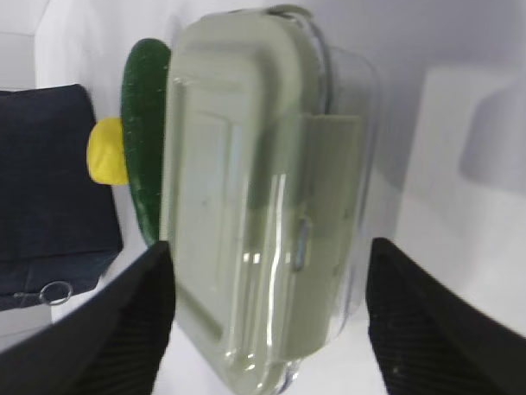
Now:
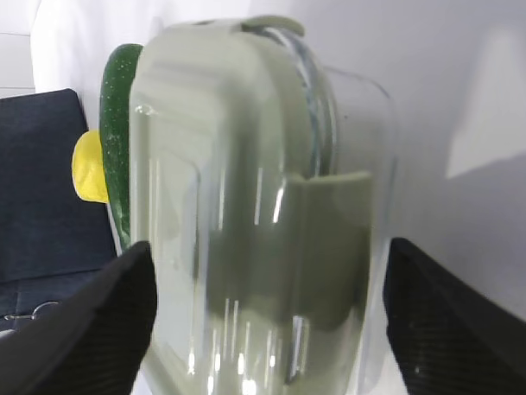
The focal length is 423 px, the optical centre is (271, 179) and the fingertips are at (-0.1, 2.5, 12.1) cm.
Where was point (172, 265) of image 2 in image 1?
[201, 203]
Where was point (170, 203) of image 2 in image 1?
[203, 152]
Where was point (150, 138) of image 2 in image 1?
[187, 103]
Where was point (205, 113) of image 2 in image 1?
[240, 76]
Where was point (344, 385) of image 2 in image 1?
[337, 283]
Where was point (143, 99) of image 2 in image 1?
[182, 72]
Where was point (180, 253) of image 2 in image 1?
[209, 191]
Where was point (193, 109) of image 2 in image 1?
[229, 74]
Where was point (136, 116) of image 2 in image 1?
[175, 86]
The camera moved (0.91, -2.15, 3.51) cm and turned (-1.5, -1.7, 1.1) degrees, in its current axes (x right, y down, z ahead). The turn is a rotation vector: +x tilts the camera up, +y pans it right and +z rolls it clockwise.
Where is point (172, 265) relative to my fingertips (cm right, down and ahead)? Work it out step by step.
Match in image 1: (201, 203)
Lens distortion: small
Corrected for the turn = (201, 203) rotated by (1.5, 1.7, -1.1) degrees = (214, 193)
Parallax in y = 193 − 265 = -72 px
Pixels from centre = 193 − 179 = 14 px
Depth = (focal length × move down − pixels from centre × move ahead) / parallax = (423 × (-2.15) − 14 × 3.51) / (-72) = (-909.45 − 49.14) / (-72) = -958.59 / (-72) = 13.3 cm
Right of the camera = (x − centre x) × depth / focal length = (172 − 271) × 13.3 / 423 = -3.1 cm
Down from the camera = (y − centre y) × depth / focal length = (265 − 179) × 13.3 / 423 = 2.7 cm
From the fingertips = (right, down, depth) − fingertips = (-3.1, 2.7, 13.3) − (-0.1, 2.5, 12.1) = (-3.0, 0.2, 1.2) cm
Between the fingers? maybe
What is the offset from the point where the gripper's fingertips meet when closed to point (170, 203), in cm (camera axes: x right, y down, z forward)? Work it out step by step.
Match in image 1: (203, 152)
Lens distortion: small
Corrected for the turn = (203, 152) rotated by (1.5, 1.7, -1.1) degrees = (215, 142)
Parallax in y = 142 − 203 = -61 px
Pixels from centre = 142 − 179 = -37 px
Depth = (focal length × move down − pixels from centre × move ahead) / parallax = (423 × (-2.15) − (-37) × 3.51) / (-61) = (-909.45 − (-129.87)) / (-61) = -779.58 / (-61) = 12.8 cm
Right of the camera = (x − centre x) × depth / focal length = (170 − 271) × 12.8 / 423 = -3.1 cm
Down from the camera = (y − centre y) × depth / focal length = (203 − 179) × 12.8 / 423 = 0.7 cm
From the fingertips = (right, down, depth) − fingertips = (-3.1, 0.7, 12.8) − (-0.1, 2.5, 12.1) = (-3.0, -1.8, 0.7) cm
Between the fingers? maybe
